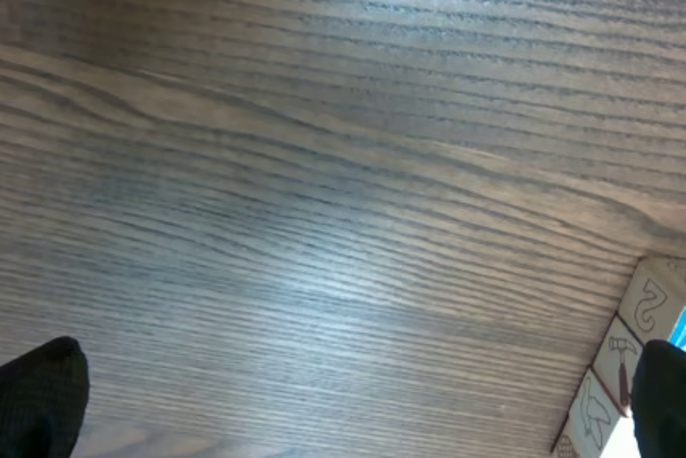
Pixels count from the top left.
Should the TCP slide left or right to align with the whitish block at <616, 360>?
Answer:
right
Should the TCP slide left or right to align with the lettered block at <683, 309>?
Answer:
right
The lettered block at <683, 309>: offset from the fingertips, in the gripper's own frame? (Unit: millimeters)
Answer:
right: 123 mm, down: 53 mm, forward: 81 mm
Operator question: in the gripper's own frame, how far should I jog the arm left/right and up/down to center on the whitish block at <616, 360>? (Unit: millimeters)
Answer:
right: 114 mm, down: 94 mm
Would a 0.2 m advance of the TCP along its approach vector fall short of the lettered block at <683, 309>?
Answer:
no
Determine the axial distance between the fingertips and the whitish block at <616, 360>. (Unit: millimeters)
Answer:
97 mm
